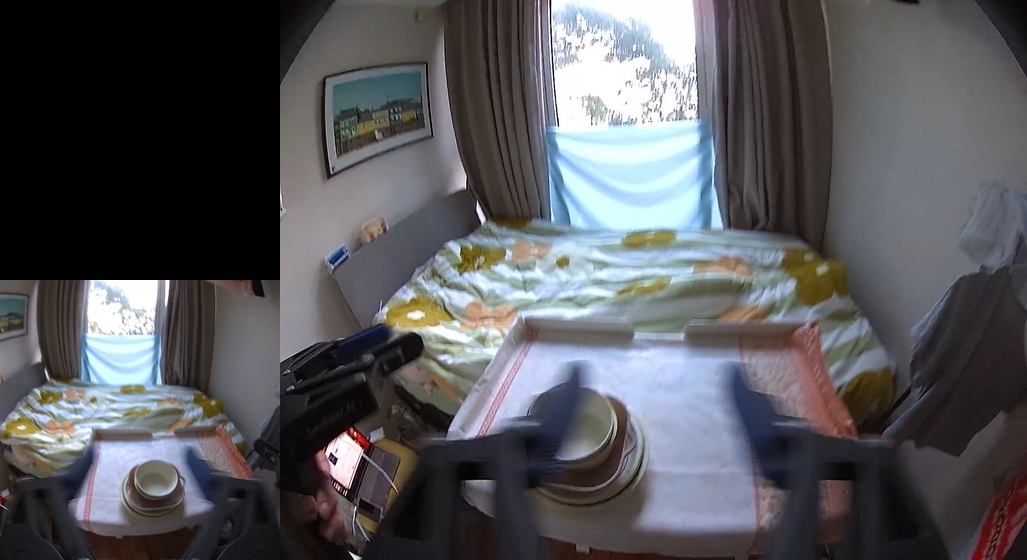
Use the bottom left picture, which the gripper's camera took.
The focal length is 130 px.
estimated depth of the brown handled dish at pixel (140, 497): 296 mm.
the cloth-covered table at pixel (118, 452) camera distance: 517 mm.
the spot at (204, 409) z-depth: 1027 mm.
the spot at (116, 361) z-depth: 1532 mm.
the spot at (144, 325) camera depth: 1327 mm.
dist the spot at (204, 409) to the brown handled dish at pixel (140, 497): 957 mm.
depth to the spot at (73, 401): 1127 mm.
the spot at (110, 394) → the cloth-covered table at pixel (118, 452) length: 838 mm.
